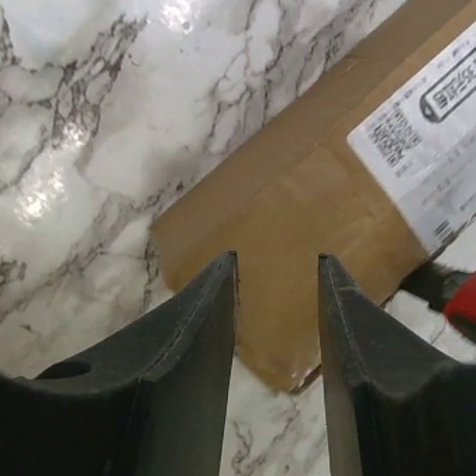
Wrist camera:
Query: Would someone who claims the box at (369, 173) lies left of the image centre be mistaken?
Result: yes
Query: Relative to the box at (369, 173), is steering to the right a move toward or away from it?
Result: toward
